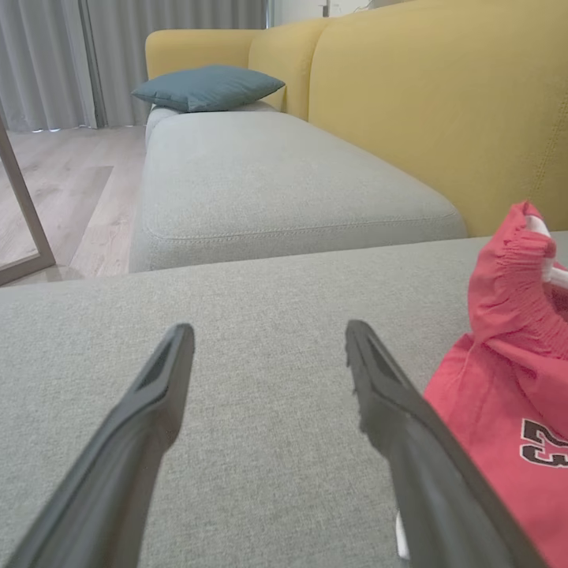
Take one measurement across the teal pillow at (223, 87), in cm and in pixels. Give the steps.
Real span: about 64.6 cm
Opposite edges: (133, 92), (283, 85)
Span in the image = sqrt((283 - 133)^2 + (92 - 85)^2) = 150 px
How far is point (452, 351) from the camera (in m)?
0.255
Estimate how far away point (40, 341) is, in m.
0.295
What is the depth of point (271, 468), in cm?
19.9
